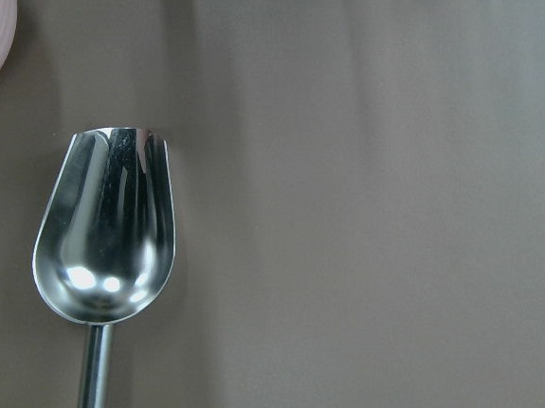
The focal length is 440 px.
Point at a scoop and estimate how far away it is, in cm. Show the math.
Location: (103, 254)
Opposite edges: (34, 249), (162, 288)
Size in the image = sqrt((162 - 34)**2 + (288 - 249)**2) = 134 px
Actual size ~ 9.4 cm
Distance = focal length * actual size / size in the image = 440 * 9.4 / 134 = 30.9 cm
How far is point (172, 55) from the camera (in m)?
0.36
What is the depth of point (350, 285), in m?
0.35
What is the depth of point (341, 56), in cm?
36.3
